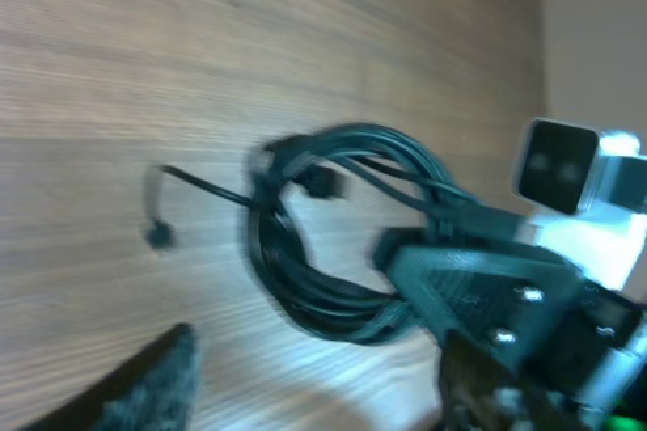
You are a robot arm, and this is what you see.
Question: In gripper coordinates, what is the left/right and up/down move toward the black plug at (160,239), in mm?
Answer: left 113 / down 85

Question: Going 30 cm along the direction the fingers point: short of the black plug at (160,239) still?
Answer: no

